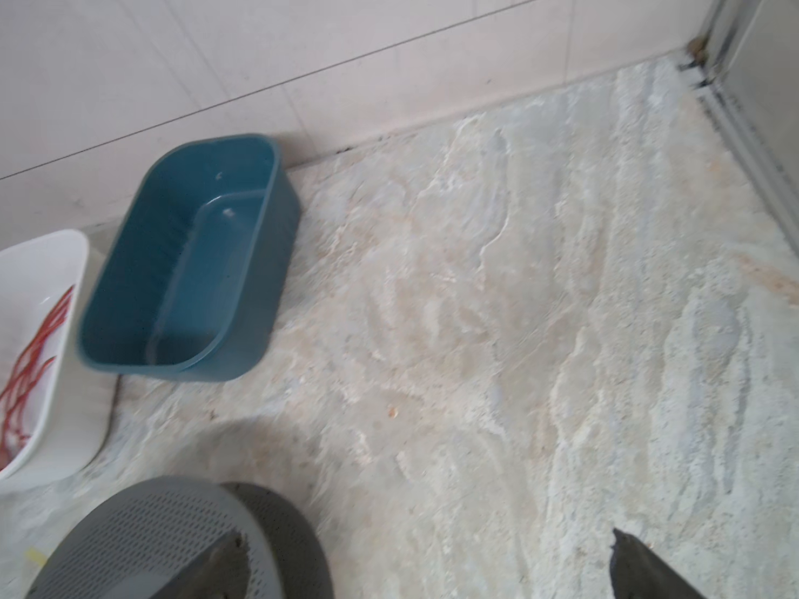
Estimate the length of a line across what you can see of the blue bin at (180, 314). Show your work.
True span ~ 17.2 cm
Opposite edges: (118, 236), (284, 280)
Span in the image = sqrt((284 - 118)**2 + (280 - 236)**2) = 172 px
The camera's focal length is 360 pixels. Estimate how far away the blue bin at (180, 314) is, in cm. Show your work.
Distance from the camera = focal length * true span / span in the image = 360 * 17.2 / 172 = 36.0 cm
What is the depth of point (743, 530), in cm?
23.2
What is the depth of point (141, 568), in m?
0.242
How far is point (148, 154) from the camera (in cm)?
44.3
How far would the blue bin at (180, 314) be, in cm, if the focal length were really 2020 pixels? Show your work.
Distance from the camera = focal length * true span / span in the image = 2020 * 17.2 / 172 = 202.0 cm
